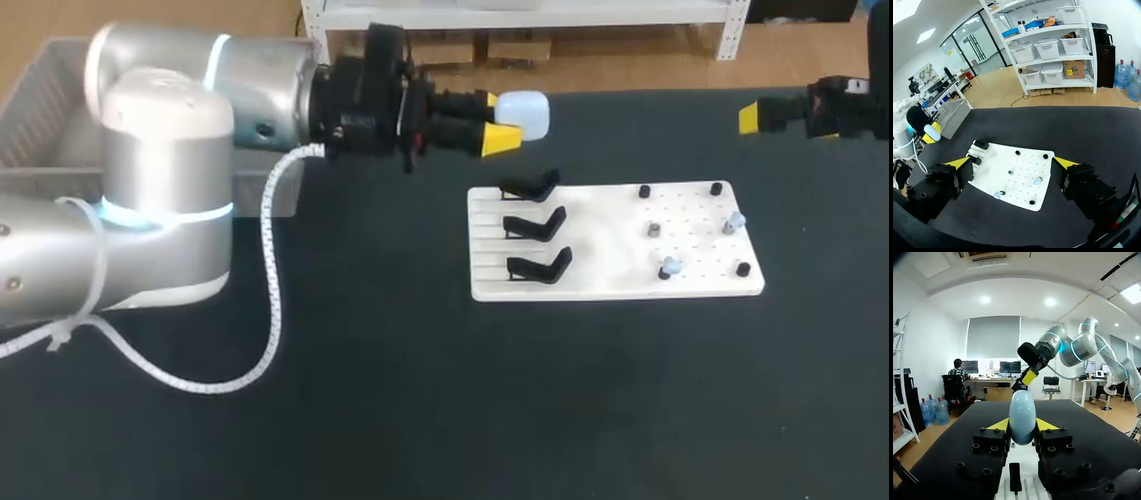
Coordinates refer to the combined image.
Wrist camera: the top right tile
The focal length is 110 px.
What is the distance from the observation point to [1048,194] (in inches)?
8.13

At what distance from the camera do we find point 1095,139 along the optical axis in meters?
0.241

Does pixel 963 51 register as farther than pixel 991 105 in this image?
Yes

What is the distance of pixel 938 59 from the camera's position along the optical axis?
10.051 feet

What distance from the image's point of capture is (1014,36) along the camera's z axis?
107.2 centimetres

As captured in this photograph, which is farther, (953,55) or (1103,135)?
(953,55)

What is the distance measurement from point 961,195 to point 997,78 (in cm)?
307.5

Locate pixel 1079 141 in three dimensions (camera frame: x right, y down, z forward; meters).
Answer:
(0.171, 0.048, 0.261)

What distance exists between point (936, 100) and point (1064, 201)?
1886 mm

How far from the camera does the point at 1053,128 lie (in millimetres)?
323

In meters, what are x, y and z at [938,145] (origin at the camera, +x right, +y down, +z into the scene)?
(-0.445, 0.127, 0.499)

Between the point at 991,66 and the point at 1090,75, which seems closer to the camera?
the point at 1090,75

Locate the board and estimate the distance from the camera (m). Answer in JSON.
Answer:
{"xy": [1012, 164], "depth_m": 0.287}

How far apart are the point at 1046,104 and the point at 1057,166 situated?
1.517 m

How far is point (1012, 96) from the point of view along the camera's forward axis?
6.516ft

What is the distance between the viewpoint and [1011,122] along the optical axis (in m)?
0.413

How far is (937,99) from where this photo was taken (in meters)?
1.361

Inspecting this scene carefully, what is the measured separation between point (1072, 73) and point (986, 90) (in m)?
2.057
